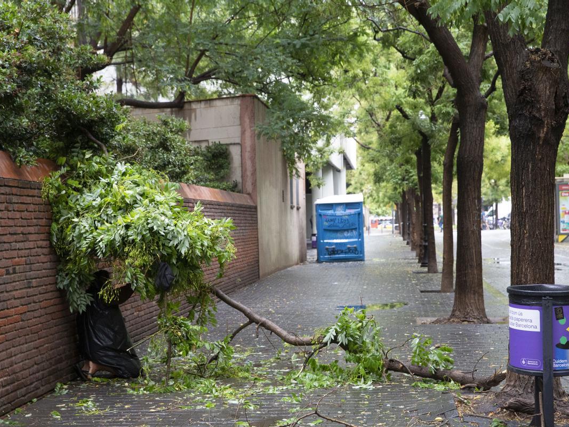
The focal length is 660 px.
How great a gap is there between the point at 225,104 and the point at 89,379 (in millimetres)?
12686

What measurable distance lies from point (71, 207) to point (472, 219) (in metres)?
6.44

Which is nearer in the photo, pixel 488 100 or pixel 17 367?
pixel 17 367

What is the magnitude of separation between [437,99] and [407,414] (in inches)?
530

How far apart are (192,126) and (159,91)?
1691 millimetres

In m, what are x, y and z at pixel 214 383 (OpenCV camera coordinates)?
(-0.73, 1.77, 6.88)

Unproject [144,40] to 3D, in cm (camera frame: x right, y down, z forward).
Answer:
(-338, -415, 1589)

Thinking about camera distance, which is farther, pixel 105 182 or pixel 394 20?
pixel 394 20

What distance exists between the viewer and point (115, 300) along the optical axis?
23.9 ft

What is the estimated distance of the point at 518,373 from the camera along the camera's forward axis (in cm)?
515

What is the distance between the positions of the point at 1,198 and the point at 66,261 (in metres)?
1.23

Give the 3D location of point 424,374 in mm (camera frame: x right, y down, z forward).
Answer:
(1458, 1672, 6874)

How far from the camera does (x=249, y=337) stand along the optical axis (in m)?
9.97

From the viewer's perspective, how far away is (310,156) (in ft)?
63.7

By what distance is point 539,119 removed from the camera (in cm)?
577

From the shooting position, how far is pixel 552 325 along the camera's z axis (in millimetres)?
4880

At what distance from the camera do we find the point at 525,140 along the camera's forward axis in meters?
5.87

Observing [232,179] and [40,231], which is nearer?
[40,231]

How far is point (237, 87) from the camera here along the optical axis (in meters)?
19.2

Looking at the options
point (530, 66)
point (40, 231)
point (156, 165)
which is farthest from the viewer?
point (156, 165)

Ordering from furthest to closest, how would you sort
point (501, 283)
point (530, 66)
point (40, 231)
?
point (501, 283), point (40, 231), point (530, 66)

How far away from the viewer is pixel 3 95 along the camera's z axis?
24.9ft

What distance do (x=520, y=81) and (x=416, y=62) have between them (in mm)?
8440
